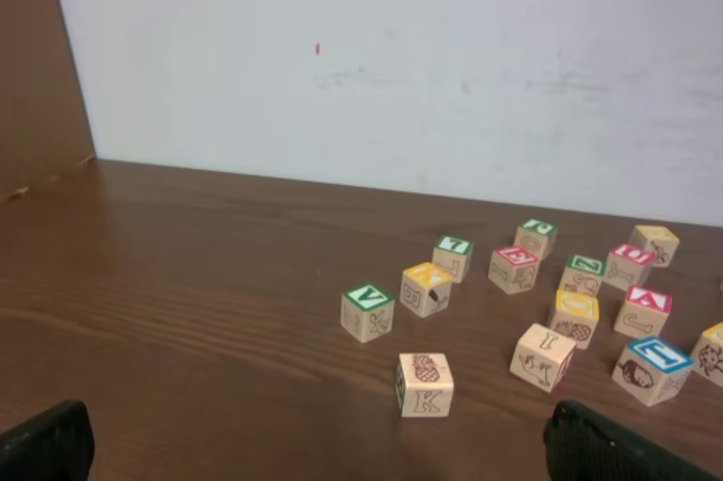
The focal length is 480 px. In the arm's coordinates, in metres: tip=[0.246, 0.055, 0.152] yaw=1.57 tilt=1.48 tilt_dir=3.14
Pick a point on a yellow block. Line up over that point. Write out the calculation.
Yellow block: pixel (579, 305)
Going straight down, the gripper lands: below the picture
Offset right in the picture: about 0.204 m
Offset up in the picture: about 0.225 m
Picture right, in the arm's axes = (cos(yaw), sin(yaw)) = (cos(1.57), sin(1.57)) = (0.001, 1.000)
Picture up, in the arm's axes = (-sin(yaw), cos(yaw)) = (-1.000, 0.001)
Move = offset right * picture right + offset up * picture up = 0.204 * (0.001, 1.000) + 0.225 * (-1.000, 0.001) = (-0.225, 0.204) m
Target = tip + move = (0.246, 0.055) + (-0.225, 0.204) = (0.021, 0.259) m
Distance to move = sqrt((-0.225)^2 + 0.204^2) = 0.304 m
Lined up already (within 0.02 m)? 0.304 >= 0.02, so no
